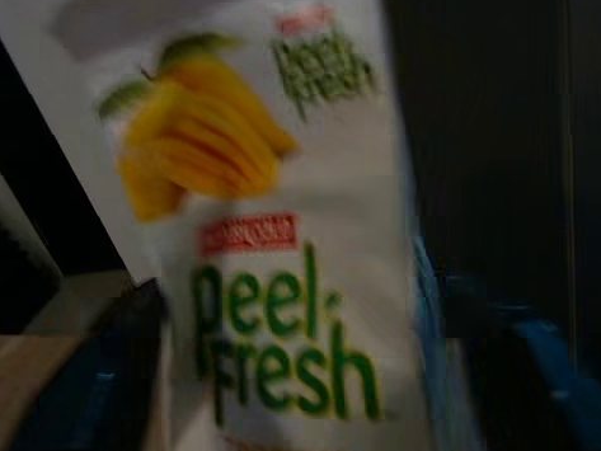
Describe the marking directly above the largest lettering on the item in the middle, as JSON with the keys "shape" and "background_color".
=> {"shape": "rectangle", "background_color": "red"}
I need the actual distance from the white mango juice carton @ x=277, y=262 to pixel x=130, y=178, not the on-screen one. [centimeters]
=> Close to 3.5 centimetres.
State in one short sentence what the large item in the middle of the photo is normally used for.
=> It is normally used for holding and pouring a fruit drink.
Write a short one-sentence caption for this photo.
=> A blurry close-up shows a white Peel Fresh carton with a yellow mango pictured on it, in a dim setting.
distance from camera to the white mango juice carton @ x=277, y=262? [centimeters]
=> It's roughly 9.8 centimetres from the lens.
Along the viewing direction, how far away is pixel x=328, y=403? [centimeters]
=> Its depth is about 9.8 centimetres.
